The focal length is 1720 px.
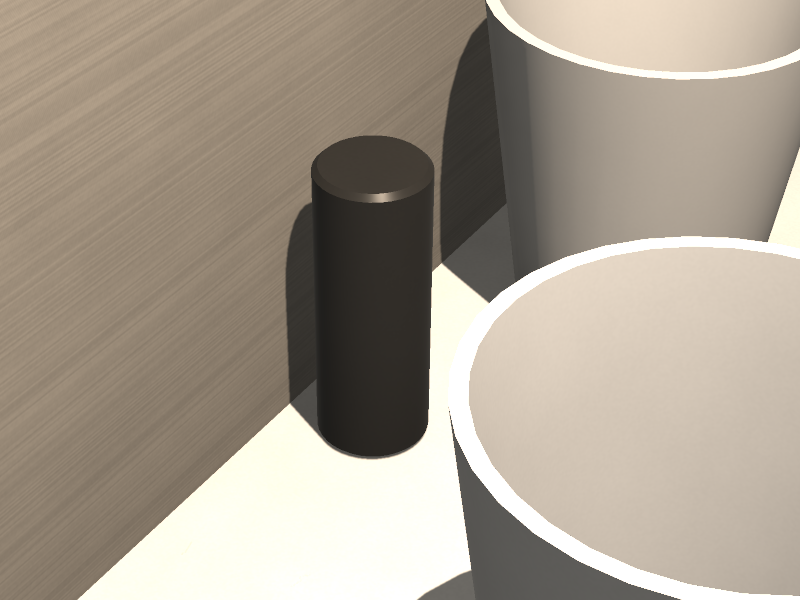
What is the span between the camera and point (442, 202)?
0.44 metres

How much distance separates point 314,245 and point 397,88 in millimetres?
53

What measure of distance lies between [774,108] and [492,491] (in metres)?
0.16

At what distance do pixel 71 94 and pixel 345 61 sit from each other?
0.293 feet

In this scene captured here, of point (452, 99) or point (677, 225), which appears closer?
point (677, 225)

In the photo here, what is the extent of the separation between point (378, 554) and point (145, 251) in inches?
3.26

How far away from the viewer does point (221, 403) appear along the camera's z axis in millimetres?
374

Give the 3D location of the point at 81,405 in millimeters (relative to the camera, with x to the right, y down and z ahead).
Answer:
(-61, 20, 328)

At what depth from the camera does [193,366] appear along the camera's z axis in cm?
35.9

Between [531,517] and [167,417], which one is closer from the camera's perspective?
[531,517]

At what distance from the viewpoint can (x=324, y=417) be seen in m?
0.39

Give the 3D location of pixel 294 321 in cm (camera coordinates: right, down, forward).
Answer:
(-2.4, 0.5, 39.0)

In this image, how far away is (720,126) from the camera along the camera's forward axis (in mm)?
358

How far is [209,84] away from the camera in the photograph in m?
0.33

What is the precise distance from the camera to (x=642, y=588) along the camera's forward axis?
0.727ft

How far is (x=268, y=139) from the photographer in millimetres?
355

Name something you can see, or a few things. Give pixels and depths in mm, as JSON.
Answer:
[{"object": "cylinder", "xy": [372, 292], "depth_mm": 357}]

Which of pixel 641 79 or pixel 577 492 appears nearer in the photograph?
pixel 577 492
